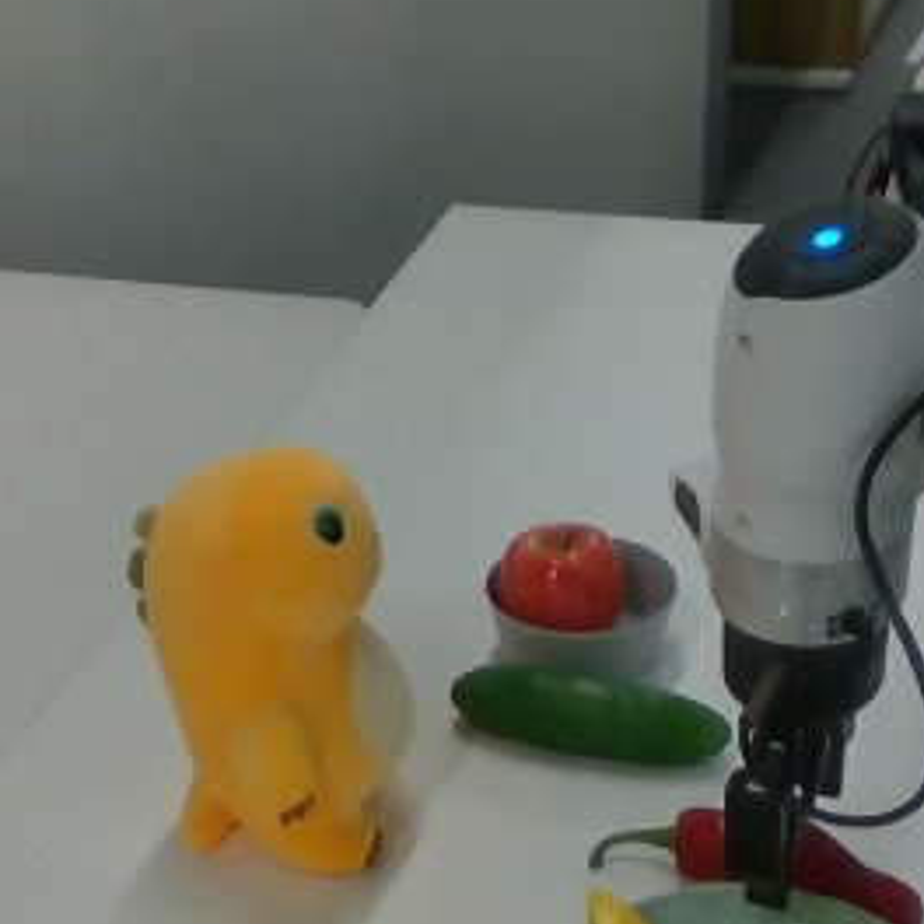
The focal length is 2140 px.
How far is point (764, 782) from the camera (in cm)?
98.4
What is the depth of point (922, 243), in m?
0.84
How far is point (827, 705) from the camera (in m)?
0.97
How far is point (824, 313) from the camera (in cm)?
82.8
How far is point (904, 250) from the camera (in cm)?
83.1
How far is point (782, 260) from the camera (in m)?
0.84
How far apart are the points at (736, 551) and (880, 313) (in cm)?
13.3
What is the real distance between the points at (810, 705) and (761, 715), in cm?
2.5
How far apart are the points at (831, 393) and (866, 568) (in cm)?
9.6
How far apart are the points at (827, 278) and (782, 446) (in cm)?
7.2
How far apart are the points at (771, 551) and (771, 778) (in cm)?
12.5
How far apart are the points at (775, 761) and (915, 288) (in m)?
0.24
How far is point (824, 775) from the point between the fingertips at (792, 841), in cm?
4.1
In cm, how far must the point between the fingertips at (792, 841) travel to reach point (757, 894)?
5.2
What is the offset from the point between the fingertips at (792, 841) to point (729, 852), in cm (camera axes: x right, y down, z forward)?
-4.7, 0.3, -7.9
